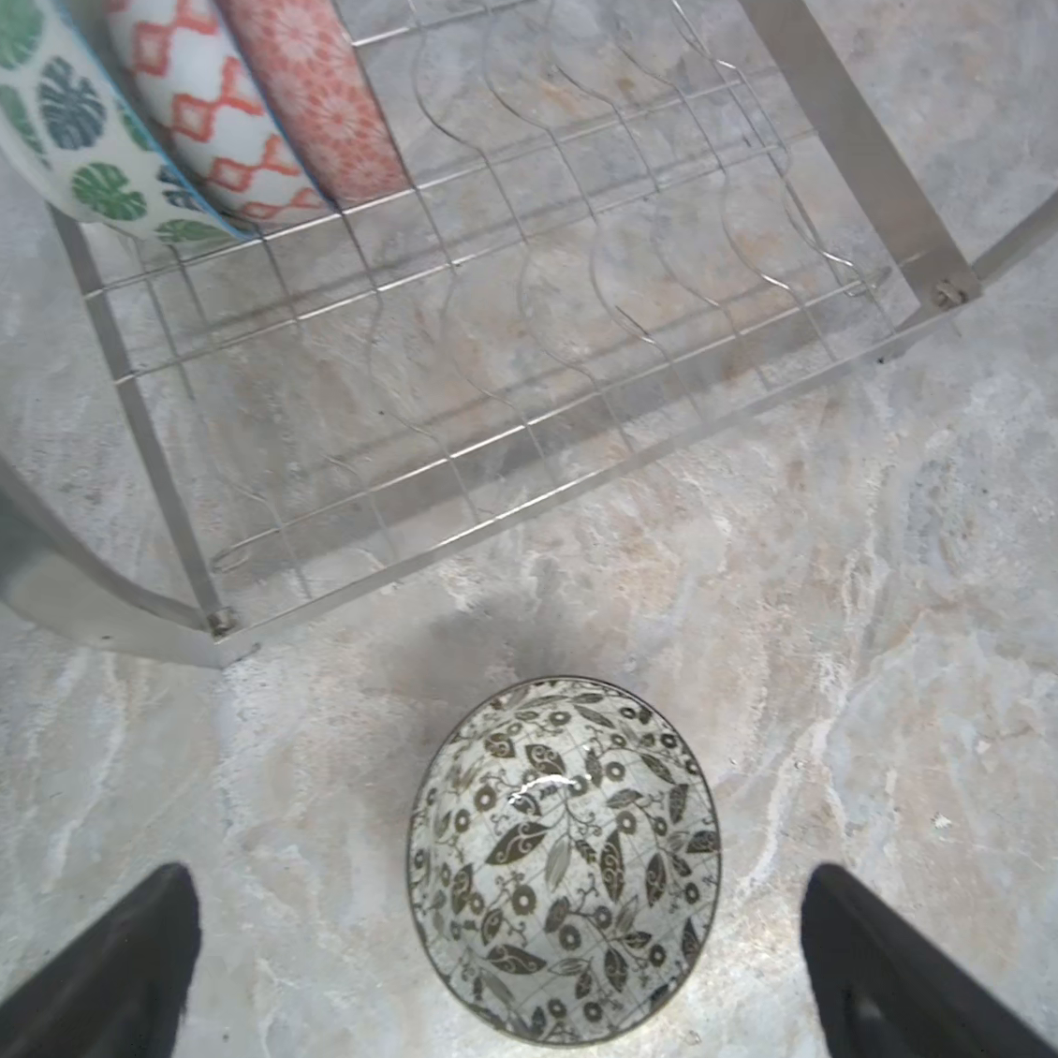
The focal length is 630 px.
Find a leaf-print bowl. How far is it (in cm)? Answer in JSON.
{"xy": [562, 823], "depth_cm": 28.3}
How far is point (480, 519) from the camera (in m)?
0.314
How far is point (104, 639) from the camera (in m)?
0.181
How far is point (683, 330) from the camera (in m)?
0.350
